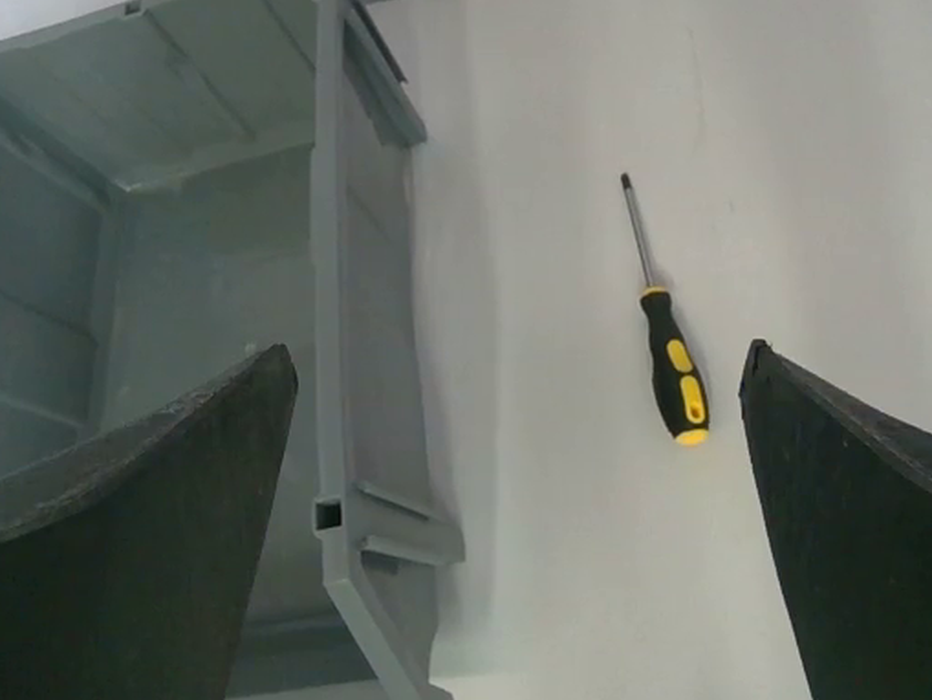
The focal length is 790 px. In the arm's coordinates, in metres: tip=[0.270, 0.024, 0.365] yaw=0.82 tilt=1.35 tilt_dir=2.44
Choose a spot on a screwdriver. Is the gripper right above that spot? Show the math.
Screwdriver: pixel (676, 376)
Spot straight below the gripper: (670, 563)
Offset right in the picture ~ 0.015 m
Offset up in the picture ~ 0.103 m
Picture right, in the arm's axes = (cos(yaw), sin(yaw)) = (cos(0.82), sin(0.82)) = (0.682, 0.731)
Picture up, in the arm's axes = (-sin(yaw), cos(yaw)) = (-0.731, 0.682)
Move = offset right * picture right + offset up * picture up = 0.015 * (0.682, 0.731) + 0.103 * (-0.731, 0.682) = (-0.065, 0.081) m
Goal = tip + move = (0.270, 0.024) + (-0.065, 0.081) = (0.205, 0.105) m
Length of the move = sqrt((-0.065)**2 + 0.081**2) = 0.104 m
Lined up (within 0.02 m)? 0.104 >= 0.02, so no
